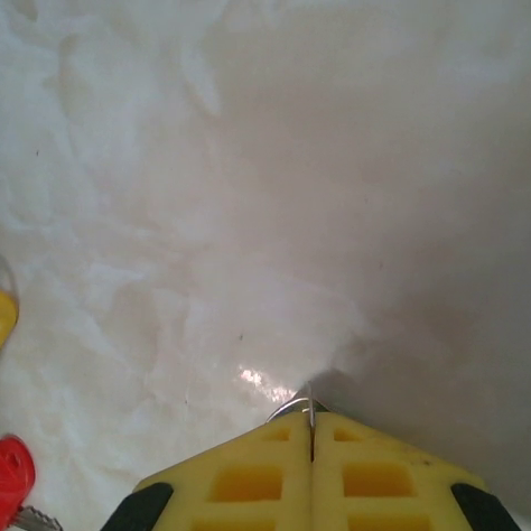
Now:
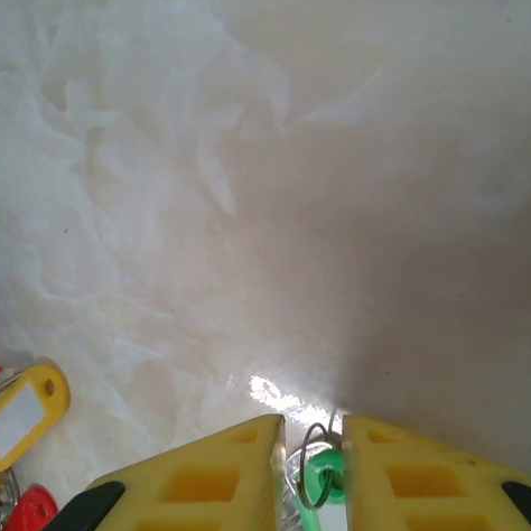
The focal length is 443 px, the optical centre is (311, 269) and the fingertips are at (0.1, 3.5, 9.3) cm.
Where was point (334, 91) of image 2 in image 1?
out of view
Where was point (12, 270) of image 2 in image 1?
out of view
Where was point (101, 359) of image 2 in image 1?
[77, 289]
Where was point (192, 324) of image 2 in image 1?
[173, 237]
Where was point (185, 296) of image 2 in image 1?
[166, 208]
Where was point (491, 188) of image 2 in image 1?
[491, 59]
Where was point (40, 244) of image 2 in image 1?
[10, 172]
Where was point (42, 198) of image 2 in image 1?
[11, 121]
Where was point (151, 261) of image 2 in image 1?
[130, 176]
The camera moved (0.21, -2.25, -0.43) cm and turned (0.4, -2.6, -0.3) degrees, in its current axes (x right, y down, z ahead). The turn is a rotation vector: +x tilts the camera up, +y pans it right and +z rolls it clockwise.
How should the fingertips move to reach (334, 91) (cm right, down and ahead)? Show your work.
In image 1: out of view, so can't triangulate
Depth ~ 9.3 cm
Right of the camera = (x - centre x) * depth / focal length = (334 - 311) * 9.3 / 443 = 0.5 cm
Down from the camera = (y - centre y) * depth / focal length = (91 - 269) * 9.3 / 443 = -3.7 cm
From the fingertips = (right, down, depth) - fingertips = (0.5, -3.7, 9.3) - (0.1, 3.5, 9.3) = (0.4, -7.2, 0.0) cm
Between the fingers? no
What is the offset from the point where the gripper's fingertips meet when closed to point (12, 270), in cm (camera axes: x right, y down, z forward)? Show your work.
In image 1: out of view, so can't triangulate
Depth ~ 15.9 cm
Right of the camera ~ -10.9 cm
Down from the camera ~ 0.0 cm
From the fingertips = (right, down, depth) - fingertips = (-10.9, 0.0, 15.9) - (0.1, 3.5, 9.3) = (-11.0, -3.5, 6.6) cm
Between the fingers? no
